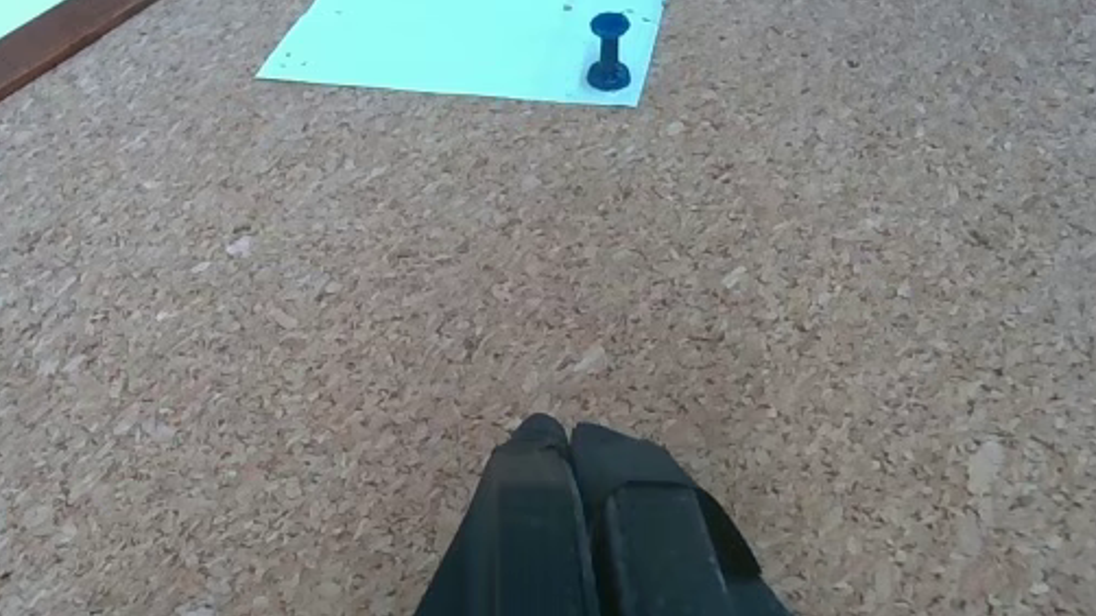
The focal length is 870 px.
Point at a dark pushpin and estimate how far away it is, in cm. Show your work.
Position in the image: (605, 53)
Endpoints: (609, 12), (609, 90)
Size in the image = 90 - 12 = 78 px
Real size: about 1.3 cm
Depth = focal length * real size / size in the image = 870 * 1.3 / 78 = 14.5 cm
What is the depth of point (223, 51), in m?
0.178
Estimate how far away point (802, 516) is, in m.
0.101
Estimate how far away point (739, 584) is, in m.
0.071
